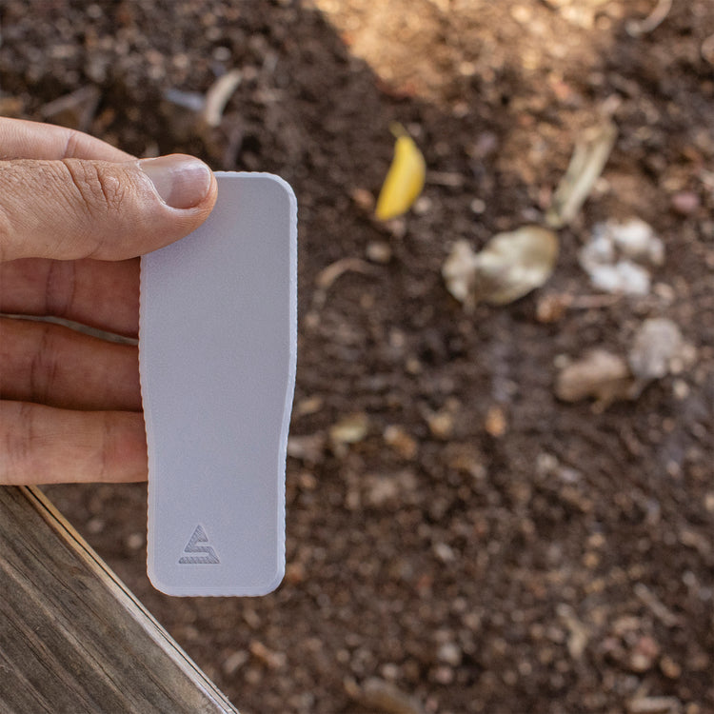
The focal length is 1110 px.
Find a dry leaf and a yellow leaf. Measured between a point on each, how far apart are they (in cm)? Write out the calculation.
Dry leaf: at (582, 173), depth ≈ 44.3 cm
Yellow leaf: at (402, 180), depth ≈ 43.4 cm
Offset across the image ≈ 7.3 cm
Depth offset = 44.3 − 43.4 = 0.9 cm
Total distance = √(offset across the image² + depth offset²) = √(7.3² + 0.9²) = 7.4 cm
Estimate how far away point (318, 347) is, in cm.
42.3
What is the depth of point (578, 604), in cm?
40.9
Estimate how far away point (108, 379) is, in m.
0.342
